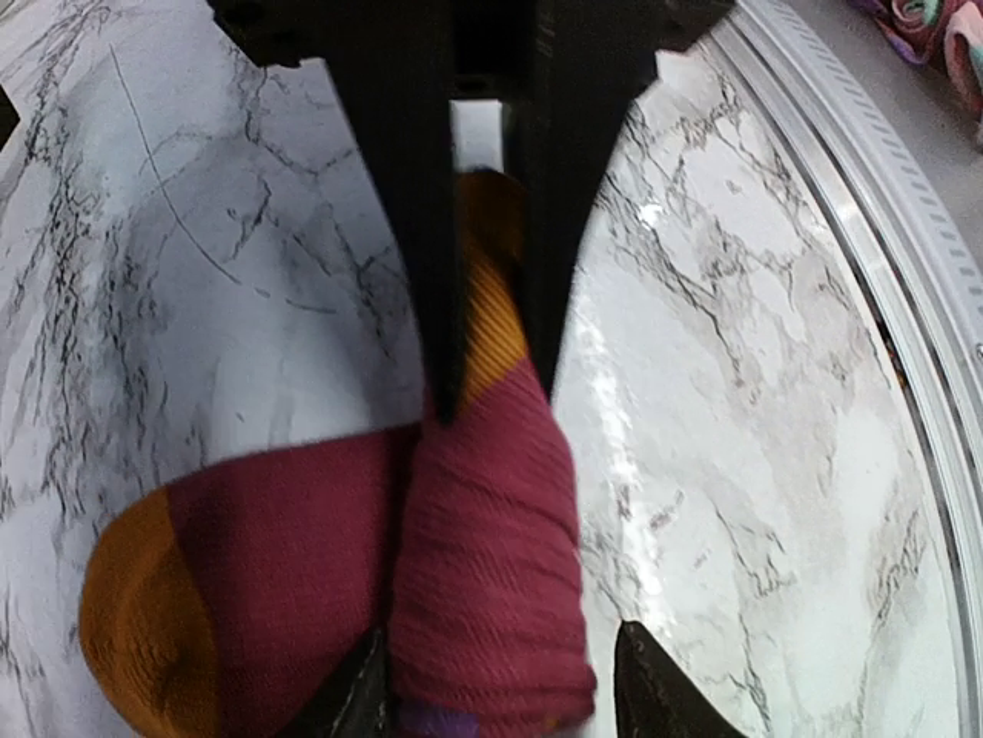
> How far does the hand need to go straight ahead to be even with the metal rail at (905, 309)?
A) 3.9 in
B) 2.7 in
A
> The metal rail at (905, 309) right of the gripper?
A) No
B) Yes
B
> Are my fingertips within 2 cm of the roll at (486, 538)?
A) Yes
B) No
B
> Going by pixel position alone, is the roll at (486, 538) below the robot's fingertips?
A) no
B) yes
A
